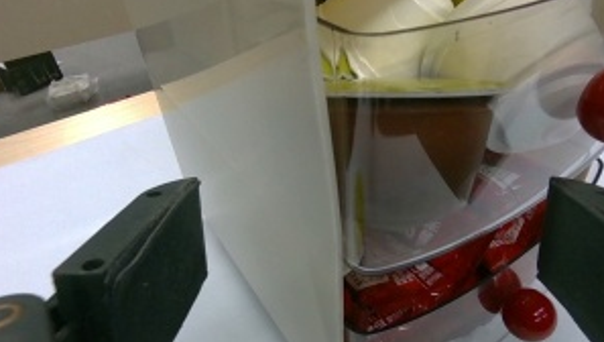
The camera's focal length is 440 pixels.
How far back is pixel 5,135 relative to pixel 206,314, as seen by the camera?
(A) 4.005 meters
(B) 1.451 meters
(C) 2.855 meters
(D) 2.036 meters
Answer:
B
How far back is pixel 47,39 relative to pixel 478,308, as seen by the camera?
(A) 1.324 meters
(B) 0.449 meters
(C) 2.274 meters
(D) 0.771 meters
Answer:
A
How far back is pixel 409,322 relative to pixel 72,294, as seen by the camera?
(A) 0.204 meters
(B) 0.133 meters
(C) 0.056 meters
(D) 0.086 meters
Answer:
C
Please give distance of pixel 409,322 from pixel 478,308.
(A) 0.017 meters
(B) 0.036 meters
(C) 0.008 meters
Answer:
B
